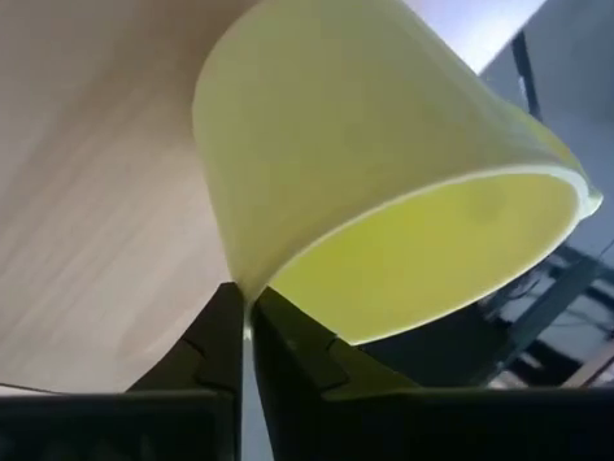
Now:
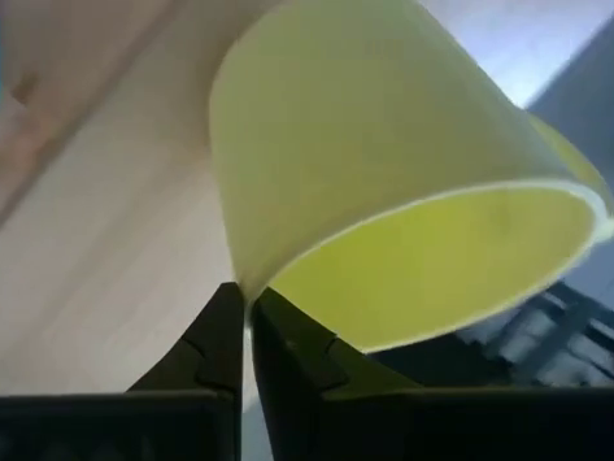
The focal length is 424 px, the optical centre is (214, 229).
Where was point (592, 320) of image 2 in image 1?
[594, 280]
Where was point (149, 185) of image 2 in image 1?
[82, 93]
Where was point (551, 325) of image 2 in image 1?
[551, 283]
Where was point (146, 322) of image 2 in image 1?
[97, 262]
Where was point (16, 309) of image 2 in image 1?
out of view
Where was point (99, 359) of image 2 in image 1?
[47, 303]
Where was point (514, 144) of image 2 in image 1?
moved
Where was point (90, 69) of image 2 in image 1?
out of view
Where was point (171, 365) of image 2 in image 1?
on the gripper
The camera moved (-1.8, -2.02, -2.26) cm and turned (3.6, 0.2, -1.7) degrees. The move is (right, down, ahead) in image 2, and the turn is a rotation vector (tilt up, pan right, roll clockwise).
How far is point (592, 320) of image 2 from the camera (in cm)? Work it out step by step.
Match in image 1: (594, 280)
Lens distortion: small
With the camera's turn undone = (594, 280) rotated by (-3.6, -0.2, 1.7) degrees = (593, 318)
Parallax in y = 318 - 320 = -2 px, too small to triangulate
Depth: about 219.7 cm
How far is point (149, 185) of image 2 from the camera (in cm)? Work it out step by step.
Match in image 1: (82, 93)
Lens distortion: small
With the camera's turn undone = (82, 93) rotated by (-3.6, -0.2, 1.7) degrees = (86, 118)
Parallax in y = 118 - 185 = -67 px
Pixels from centre = 118 - 229 = -111 px
Depth = (focal length * move down - pixels from centre * move ahead) / parallax = (424 * (-2.02) - (-111) * (-2.26)) / (-67) = (-856.48 - 250.86) / (-67) = -1107.34 / (-67) = 16.5 cm
